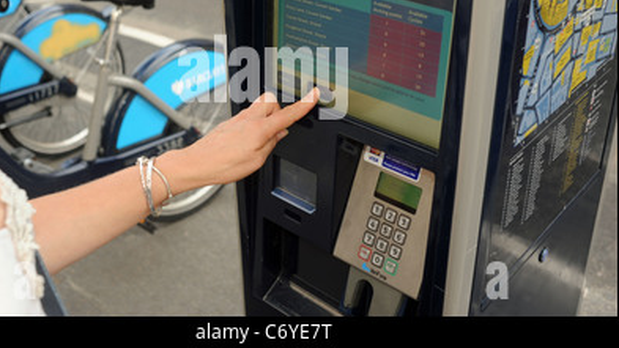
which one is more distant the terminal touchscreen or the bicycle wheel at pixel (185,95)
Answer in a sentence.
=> The bicycle wheel sits farther back.
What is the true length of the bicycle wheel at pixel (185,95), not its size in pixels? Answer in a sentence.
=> That's around 1.8 feet.
